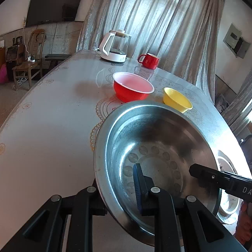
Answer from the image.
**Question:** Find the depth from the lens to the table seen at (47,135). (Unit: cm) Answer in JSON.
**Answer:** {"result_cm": 18}

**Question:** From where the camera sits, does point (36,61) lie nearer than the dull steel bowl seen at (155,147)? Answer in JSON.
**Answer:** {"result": false}

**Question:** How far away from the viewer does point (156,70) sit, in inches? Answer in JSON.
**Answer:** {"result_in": 27}

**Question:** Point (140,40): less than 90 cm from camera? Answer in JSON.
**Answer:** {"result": false}

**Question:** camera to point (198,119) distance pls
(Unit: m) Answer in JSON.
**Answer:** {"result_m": 0.42}

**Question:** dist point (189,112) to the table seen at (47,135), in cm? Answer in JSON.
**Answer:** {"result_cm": 47}

